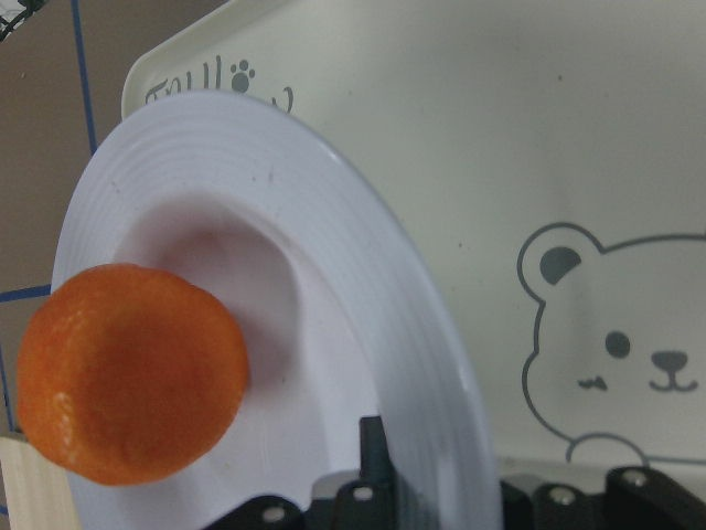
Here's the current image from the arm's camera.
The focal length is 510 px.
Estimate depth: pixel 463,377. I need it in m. Roughly 0.121 m
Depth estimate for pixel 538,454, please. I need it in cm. Roughly 22.6 cm
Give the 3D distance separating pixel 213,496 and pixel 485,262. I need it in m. Roughly 0.154 m
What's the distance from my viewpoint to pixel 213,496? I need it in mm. Roughly 211 mm
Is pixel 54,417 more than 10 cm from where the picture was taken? Yes
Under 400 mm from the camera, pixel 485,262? Yes
